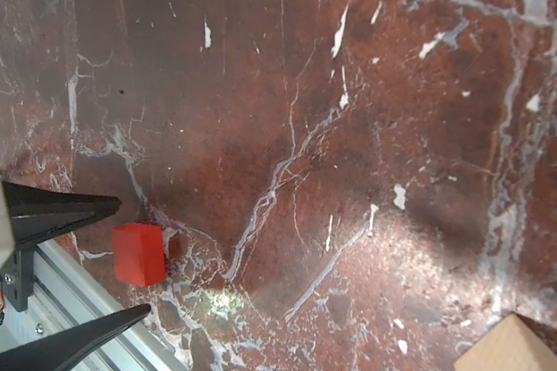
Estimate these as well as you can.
Operator: Please compare the pale wooden cube at pixel (503, 370) and the red cube at pixel (139, 254) and say which is nearer to the camera.
Robot: The pale wooden cube.
Operator: Set the gripper width for the red cube at pixel (139, 254): how wide is it in cm?
Robot: 3.2 cm.
Operator: Using depth, how far is the pale wooden cube at pixel (503, 370) from the red cube at pixel (139, 254) in cm?
Robot: 19.0 cm.
